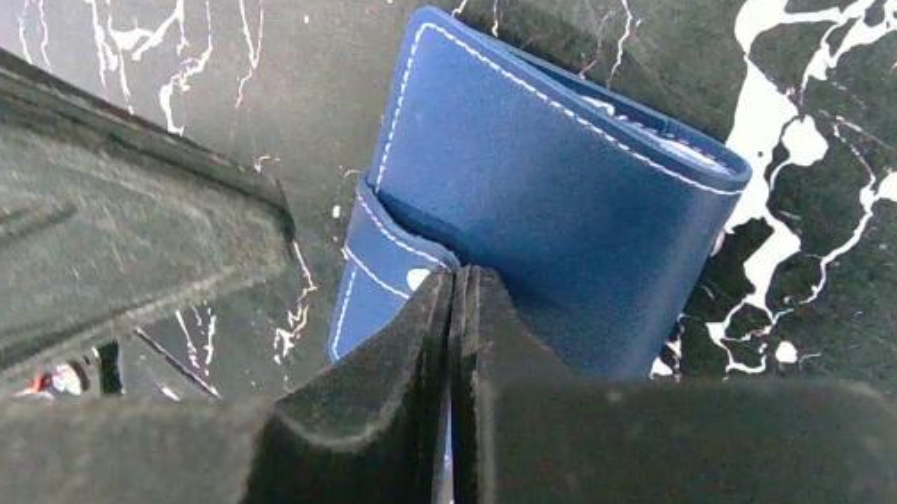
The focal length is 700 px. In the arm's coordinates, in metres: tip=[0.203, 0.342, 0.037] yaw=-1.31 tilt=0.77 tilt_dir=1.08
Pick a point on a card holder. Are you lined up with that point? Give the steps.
Card holder: at (516, 168)
Where the gripper would land, going straight down: (511, 243)
Gap right in the image ≈ 0.012 m
Gap up in the image ≈ 0.027 m
Image right, in the arm's axes = (cos(yaw), sin(yaw)) = (cos(-1.31), sin(-1.31)) = (0.258, -0.966)
Image up, in the arm's axes = (-sin(yaw), cos(yaw)) = (0.966, 0.258)
Move = gap right × image right + gap up × image up = 0.012 × (0.258, -0.966) + 0.027 × (0.966, 0.258) = (0.029, -0.005) m
New position = tip + move = (0.203, 0.342) + (0.029, -0.005) = (0.232, 0.337) m
Distance to move = √(0.029² + (-0.005)²) = 0.029 m
Lined up (within 0.02 m)? 0.029 ≥ 0.02, so no
